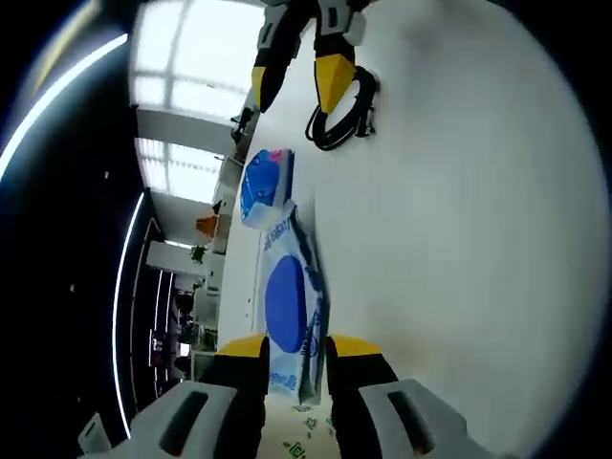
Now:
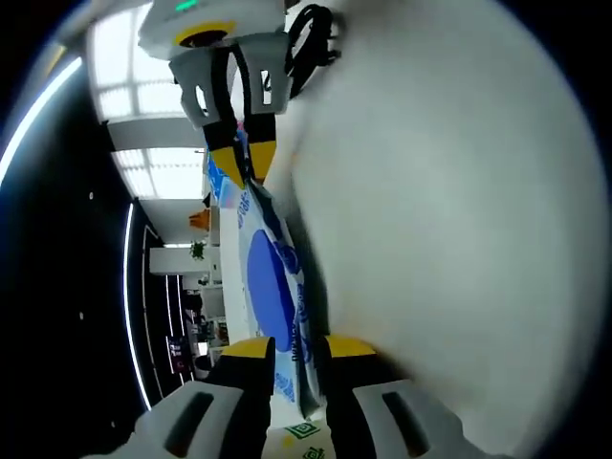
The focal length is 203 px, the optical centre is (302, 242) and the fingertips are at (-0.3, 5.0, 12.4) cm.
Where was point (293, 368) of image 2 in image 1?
[298, 362]
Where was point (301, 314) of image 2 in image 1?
[317, 319]
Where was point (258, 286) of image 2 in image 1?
[276, 299]
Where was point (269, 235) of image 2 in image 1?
[301, 262]
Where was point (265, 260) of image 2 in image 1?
[289, 279]
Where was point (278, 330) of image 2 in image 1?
[288, 336]
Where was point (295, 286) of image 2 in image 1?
[315, 299]
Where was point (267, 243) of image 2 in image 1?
[293, 268]
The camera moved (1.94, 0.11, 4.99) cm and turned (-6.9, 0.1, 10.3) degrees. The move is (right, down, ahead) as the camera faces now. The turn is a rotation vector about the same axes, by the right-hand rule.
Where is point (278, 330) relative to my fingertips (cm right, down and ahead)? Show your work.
In image 1: (288, 336)
Lens distortion: small
Corrected for the turn = (288, 336) rotated by (6.9, -0.1, -10.3) degrees = (302, 309)
Disparity in x = 302 - 278 = 24 px
Pixels from centre = 302 - 302 = 0 px
Depth = (focal length * move right - pixels from centre * move ahead) / disparity = (203 * 1.94 - 0 * 4.99) / 24 = (393.82 - 0) / 24 = 393.82 / 24 = 16.4 cm
Right of the camera ≈ -2.1 cm
Down from the camera ≈ 7.6 cm
Offset = (right, down, depth) - fingertips = (-2.1, 7.6, 16.4) - (-0.3, 5.0, 12.4) = (-1.8, 2.6, 4.0) cm
Between the fingers? no
